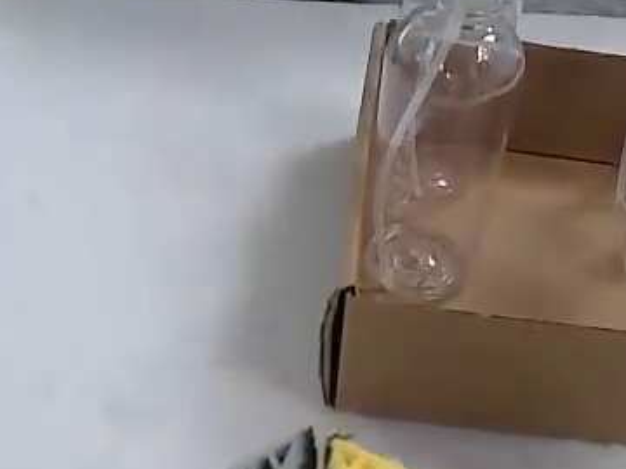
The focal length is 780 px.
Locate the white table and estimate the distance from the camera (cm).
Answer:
(46, 216), 34.8 cm

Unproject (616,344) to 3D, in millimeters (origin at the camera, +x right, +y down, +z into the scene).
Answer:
(92, 33, 230)

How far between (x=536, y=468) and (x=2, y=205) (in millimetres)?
246

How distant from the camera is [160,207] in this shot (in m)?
0.355

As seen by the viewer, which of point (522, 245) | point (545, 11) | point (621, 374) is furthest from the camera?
point (545, 11)

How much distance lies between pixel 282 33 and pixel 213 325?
0.242 m

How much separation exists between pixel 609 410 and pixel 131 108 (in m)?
0.278

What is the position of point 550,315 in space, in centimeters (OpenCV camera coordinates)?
(9.9, 3.4, 31.9)

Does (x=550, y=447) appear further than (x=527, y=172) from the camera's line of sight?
No

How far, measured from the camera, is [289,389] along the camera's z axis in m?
0.277

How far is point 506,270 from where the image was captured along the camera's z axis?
33.8cm

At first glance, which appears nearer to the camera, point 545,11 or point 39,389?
point 39,389

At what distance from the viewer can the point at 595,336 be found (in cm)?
23.0

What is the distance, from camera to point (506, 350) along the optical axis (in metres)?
0.238

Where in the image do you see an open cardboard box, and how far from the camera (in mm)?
[586,383], 243 mm

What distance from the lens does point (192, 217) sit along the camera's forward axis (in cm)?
35.1

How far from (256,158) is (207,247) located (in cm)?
6.9

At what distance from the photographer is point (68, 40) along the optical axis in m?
0.460

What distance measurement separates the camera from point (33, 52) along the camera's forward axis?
0.448m
